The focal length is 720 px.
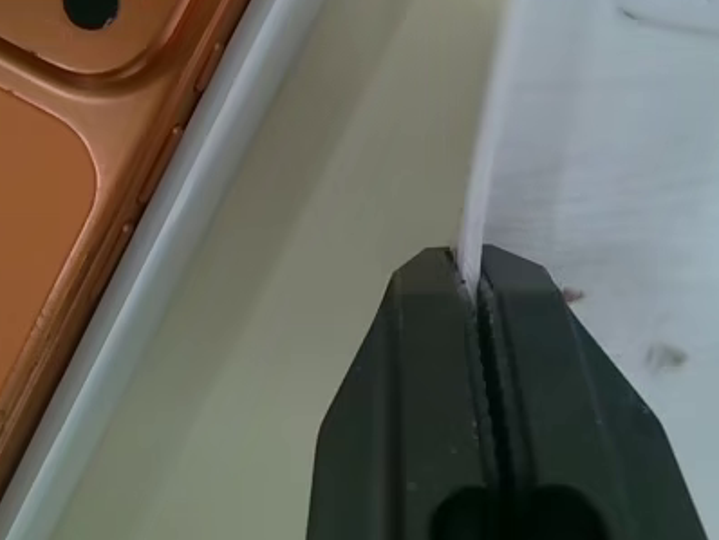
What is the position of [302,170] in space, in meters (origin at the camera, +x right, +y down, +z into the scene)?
(-0.009, -0.015, 0.108)

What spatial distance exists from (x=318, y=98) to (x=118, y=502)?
6.8cm

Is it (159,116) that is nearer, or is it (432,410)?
(432,410)

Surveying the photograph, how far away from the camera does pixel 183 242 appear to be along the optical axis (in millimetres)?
104

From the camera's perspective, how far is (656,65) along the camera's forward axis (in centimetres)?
9.8

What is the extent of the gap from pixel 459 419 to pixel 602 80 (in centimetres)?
5.9

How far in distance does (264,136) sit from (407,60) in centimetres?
2.4

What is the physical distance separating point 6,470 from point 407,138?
71 mm

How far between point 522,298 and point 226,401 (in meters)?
0.06

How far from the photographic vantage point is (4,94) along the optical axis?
91 mm

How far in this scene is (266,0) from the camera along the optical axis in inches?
3.62

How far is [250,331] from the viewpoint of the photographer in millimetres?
111

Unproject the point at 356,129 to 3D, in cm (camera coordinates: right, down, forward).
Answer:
(0.0, -2.2, 10.8)

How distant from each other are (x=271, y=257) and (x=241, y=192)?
0.43 inches

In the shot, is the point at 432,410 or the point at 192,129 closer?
the point at 432,410

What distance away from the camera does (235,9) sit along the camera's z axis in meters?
0.09

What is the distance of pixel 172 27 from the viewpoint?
8.8 cm

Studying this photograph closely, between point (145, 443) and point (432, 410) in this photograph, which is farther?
point (145, 443)

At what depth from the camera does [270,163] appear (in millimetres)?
108

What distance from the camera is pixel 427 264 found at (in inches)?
3.33

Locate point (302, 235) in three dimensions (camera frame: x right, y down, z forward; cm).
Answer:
(-0.9, -0.5, 11.0)
